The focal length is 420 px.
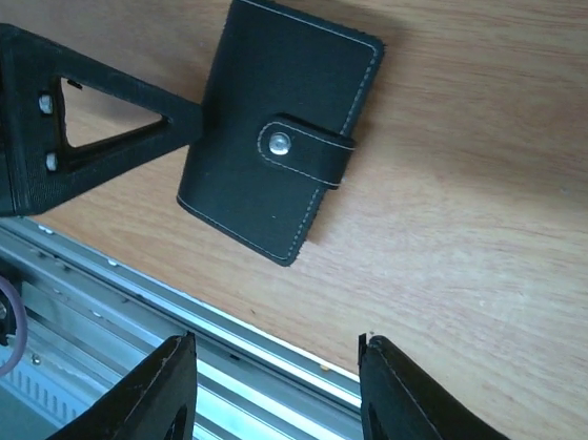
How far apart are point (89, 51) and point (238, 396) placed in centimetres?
22.7

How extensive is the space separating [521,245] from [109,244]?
23.4cm

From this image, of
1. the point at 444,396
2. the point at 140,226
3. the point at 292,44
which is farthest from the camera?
the point at 140,226

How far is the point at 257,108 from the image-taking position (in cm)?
18.7

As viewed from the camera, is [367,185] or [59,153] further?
[367,185]

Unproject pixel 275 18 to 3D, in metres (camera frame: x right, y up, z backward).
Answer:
(-0.008, 0.085, -0.171)

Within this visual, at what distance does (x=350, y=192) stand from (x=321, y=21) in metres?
0.074

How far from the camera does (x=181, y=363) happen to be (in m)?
0.089

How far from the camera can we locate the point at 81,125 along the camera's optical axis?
255mm

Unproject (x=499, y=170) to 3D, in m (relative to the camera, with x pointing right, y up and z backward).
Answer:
(0.081, 0.020, -0.166)

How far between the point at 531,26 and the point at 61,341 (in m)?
0.349

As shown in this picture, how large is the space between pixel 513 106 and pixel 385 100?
0.049 metres

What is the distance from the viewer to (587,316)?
0.164 metres

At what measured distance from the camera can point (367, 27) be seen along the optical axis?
0.572 ft

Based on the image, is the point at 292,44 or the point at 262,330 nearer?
the point at 292,44

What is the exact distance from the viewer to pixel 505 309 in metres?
0.176

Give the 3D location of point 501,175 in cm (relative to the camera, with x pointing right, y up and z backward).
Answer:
(8.2, 1.8, -16.6)

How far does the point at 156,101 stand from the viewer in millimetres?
163

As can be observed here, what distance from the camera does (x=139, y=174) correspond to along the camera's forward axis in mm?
244

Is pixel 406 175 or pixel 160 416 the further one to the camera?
pixel 406 175

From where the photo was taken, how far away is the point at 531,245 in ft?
0.548

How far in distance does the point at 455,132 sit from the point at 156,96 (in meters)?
0.122

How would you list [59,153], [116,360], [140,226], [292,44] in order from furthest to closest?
[116,360] → [140,226] → [292,44] → [59,153]
